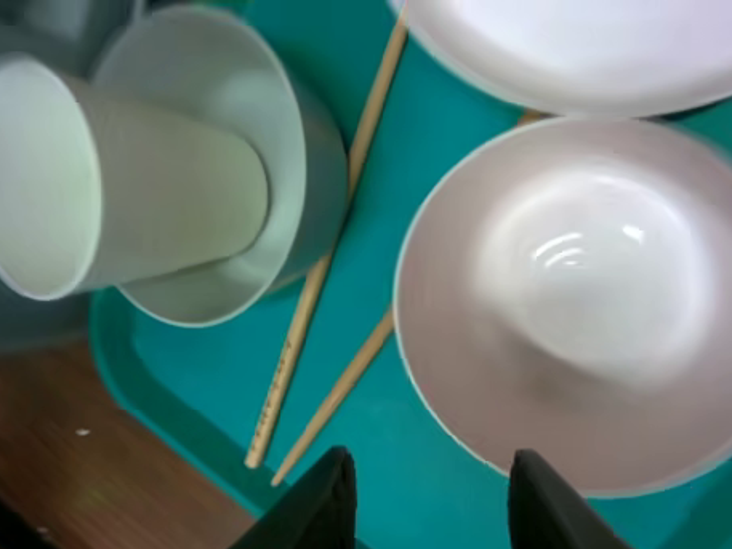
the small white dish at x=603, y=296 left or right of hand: Right
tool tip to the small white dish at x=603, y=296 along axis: 9.9cm
